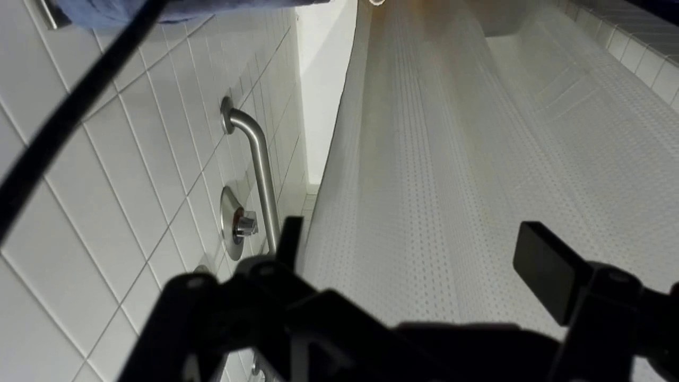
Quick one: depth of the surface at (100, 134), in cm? 46.3 cm
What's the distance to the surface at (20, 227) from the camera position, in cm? 36.3 cm
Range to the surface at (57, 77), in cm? 39.8 cm
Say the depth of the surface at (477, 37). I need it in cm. 90.3 cm
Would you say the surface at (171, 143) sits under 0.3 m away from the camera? No
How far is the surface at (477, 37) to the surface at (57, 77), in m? 0.826 m
